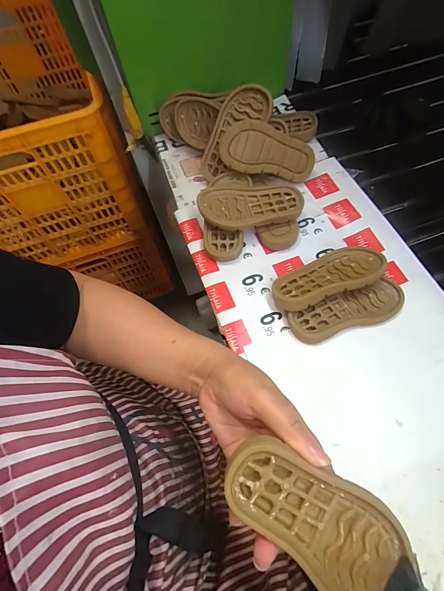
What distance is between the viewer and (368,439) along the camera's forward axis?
1.015 ft

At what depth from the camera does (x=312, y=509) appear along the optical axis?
210 mm

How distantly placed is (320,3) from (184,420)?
644mm

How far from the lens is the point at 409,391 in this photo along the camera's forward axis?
327mm

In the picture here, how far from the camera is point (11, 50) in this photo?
106.8 cm

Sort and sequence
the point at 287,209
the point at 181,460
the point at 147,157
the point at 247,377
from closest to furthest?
the point at 247,377
the point at 181,460
the point at 287,209
the point at 147,157

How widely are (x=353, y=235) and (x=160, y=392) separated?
35.1cm

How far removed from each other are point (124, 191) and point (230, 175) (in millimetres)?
441

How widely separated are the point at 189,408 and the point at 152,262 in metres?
0.732

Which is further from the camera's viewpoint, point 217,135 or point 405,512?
point 217,135

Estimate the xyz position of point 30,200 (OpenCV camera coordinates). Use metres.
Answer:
(-0.447, -0.224, 0.742)

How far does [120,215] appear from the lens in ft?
2.899

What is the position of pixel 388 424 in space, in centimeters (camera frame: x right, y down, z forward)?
(17.0, 13.1, 31.5)

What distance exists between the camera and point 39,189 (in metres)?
0.724

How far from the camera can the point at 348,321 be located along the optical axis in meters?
0.352

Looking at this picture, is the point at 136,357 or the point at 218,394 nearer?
the point at 218,394

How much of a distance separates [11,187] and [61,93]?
706mm

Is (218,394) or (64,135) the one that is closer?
(218,394)

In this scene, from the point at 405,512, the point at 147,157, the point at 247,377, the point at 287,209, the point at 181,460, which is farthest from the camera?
the point at 147,157

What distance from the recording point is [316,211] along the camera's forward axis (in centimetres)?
44.4

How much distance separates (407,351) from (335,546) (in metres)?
0.217

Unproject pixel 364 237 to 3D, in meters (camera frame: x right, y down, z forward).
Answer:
(0.195, -0.080, 0.420)

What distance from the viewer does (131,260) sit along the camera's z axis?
1.052 metres
